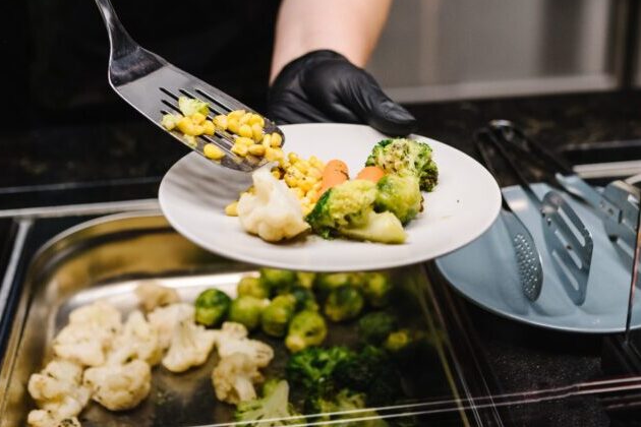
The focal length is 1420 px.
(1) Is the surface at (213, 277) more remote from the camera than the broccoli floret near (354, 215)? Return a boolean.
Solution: True
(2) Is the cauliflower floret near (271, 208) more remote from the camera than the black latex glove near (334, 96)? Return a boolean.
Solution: False
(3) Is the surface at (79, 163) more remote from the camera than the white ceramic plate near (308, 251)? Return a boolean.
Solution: True
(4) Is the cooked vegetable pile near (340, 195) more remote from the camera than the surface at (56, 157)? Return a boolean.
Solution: False
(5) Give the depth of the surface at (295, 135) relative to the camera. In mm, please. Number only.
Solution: 1167
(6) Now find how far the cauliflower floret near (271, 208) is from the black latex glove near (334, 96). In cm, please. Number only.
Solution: 23.6
